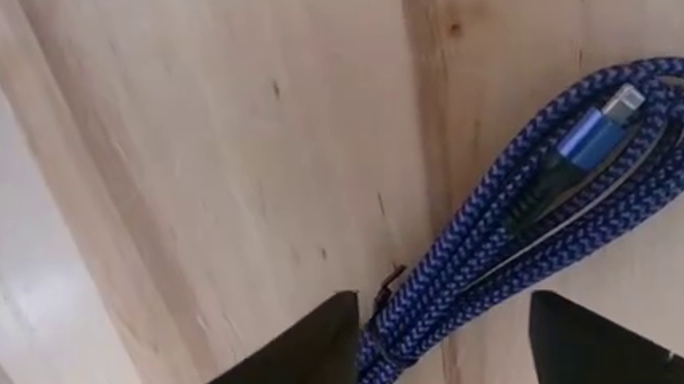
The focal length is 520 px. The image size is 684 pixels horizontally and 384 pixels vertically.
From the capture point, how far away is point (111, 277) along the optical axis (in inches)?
5.73

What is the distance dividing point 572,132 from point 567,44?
18mm

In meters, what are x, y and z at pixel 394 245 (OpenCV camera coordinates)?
(0.013, 0.013, 0.126)

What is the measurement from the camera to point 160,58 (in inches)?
4.60

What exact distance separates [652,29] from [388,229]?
0.070 m

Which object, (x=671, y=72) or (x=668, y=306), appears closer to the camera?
(x=671, y=72)

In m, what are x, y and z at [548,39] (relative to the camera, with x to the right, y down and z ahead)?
(0.041, -0.030, 0.101)

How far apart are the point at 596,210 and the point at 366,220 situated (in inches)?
2.05

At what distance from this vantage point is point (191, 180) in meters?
0.128

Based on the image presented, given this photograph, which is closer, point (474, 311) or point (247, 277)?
point (474, 311)

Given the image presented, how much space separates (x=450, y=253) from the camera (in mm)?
110

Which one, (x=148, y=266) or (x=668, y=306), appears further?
(x=148, y=266)

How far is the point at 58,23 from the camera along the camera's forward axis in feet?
0.386

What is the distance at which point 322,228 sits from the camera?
128 millimetres

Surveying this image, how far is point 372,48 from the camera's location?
10.8 cm

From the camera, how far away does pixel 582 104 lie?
0.097 m

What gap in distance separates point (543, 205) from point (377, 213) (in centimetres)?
3.9

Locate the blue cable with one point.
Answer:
[558, 207]
